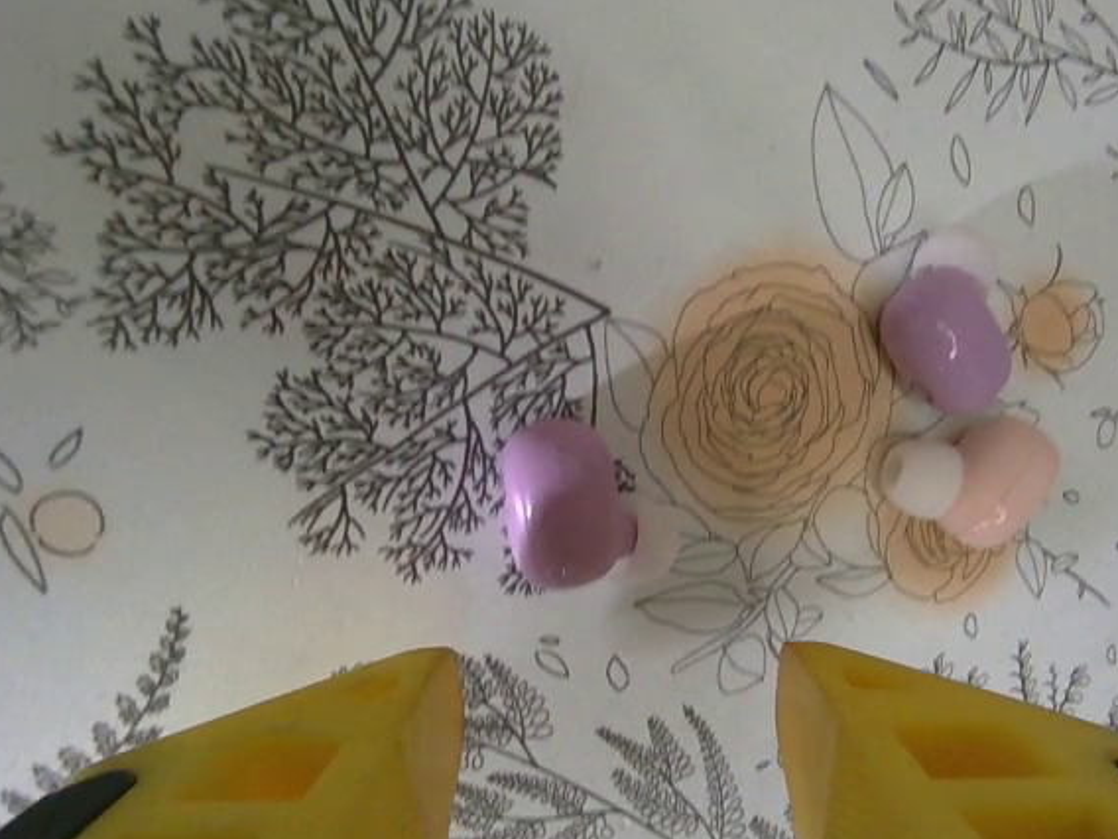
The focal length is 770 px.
Which side of the image would the pinkish earbud located at (1000, 475) move toward on its way to the tiny glossy lilac earbud located at (563, 501), the left or the right?
A: left
B: right
-> A
Compared with 3 centimeters, is the tiny glossy lilac earbud located at (563, 501) wider?
A: Yes
B: No
-> B
